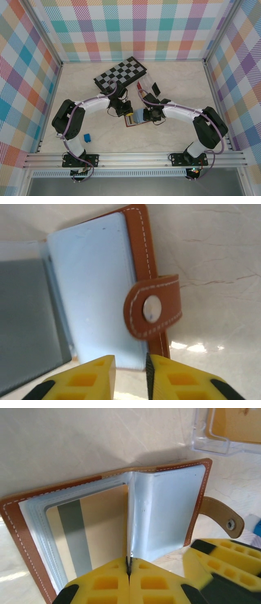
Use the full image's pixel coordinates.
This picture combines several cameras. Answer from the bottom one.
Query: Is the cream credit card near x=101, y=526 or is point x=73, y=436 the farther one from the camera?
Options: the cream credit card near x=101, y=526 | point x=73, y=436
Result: the cream credit card near x=101, y=526
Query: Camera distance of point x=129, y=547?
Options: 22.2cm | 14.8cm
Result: 14.8cm
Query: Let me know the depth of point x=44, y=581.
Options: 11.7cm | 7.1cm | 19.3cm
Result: 11.7cm
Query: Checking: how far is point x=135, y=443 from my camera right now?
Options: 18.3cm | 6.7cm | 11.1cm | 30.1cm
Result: 11.1cm
